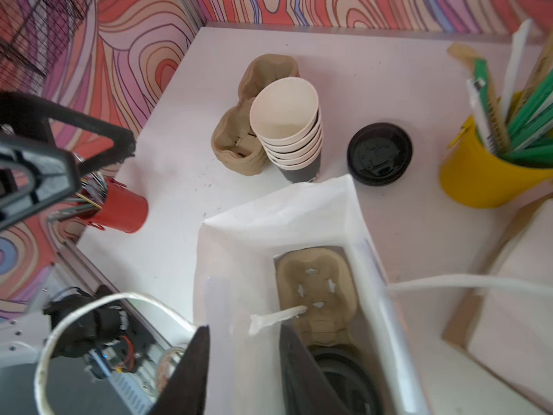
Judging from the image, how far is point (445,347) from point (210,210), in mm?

427

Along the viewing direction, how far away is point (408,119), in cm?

45.1

